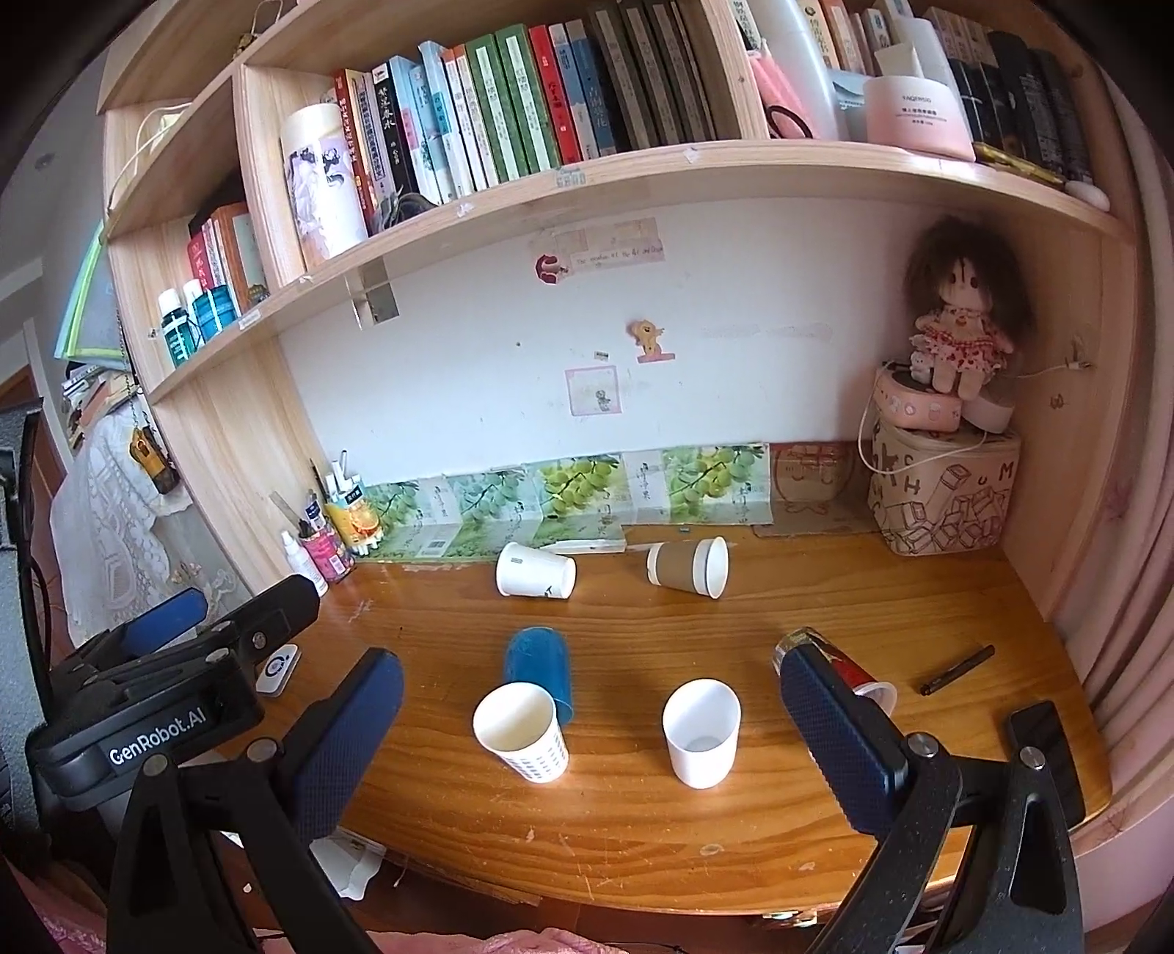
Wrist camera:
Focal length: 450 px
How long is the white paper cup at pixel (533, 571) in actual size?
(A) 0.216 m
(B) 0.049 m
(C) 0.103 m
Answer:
(C) 0.103 m
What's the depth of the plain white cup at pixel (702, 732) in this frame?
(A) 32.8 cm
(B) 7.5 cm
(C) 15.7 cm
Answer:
(A) 32.8 cm
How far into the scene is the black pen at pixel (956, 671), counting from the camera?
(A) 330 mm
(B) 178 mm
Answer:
(A) 330 mm
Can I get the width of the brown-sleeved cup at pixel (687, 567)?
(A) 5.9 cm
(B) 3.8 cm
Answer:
(A) 5.9 cm
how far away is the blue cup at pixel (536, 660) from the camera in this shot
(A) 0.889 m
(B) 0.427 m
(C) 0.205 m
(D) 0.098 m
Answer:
(B) 0.427 m
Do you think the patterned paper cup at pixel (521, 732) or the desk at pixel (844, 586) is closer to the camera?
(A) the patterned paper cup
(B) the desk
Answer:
(A) the patterned paper cup
